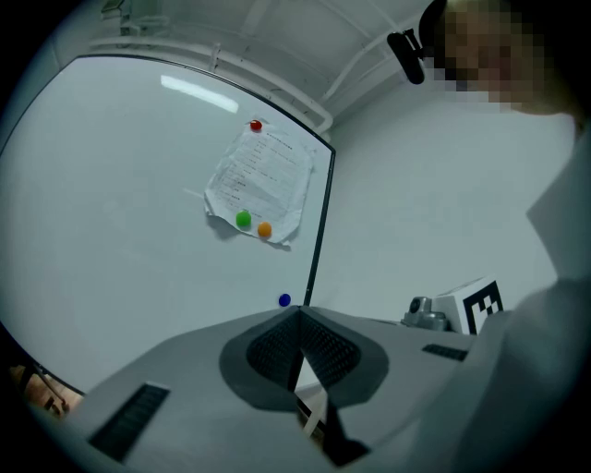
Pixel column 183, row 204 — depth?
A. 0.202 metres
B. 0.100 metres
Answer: A.
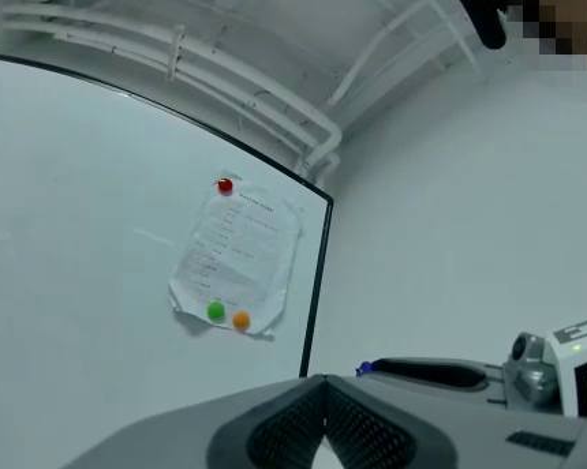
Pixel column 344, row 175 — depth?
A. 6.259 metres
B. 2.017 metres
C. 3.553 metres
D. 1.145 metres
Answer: B.
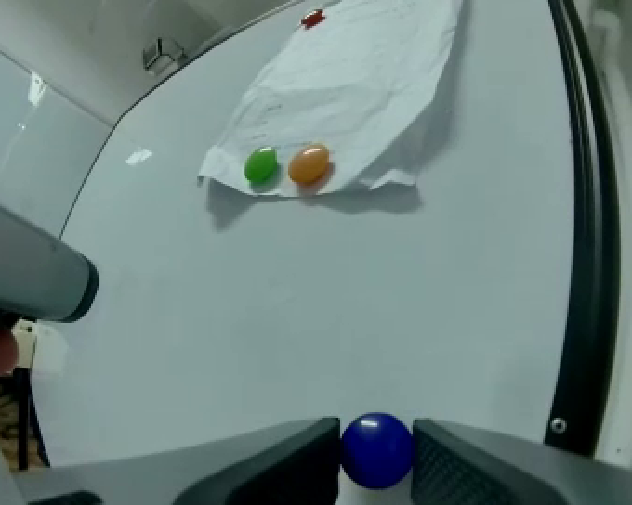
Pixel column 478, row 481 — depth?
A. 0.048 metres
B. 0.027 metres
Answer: A.
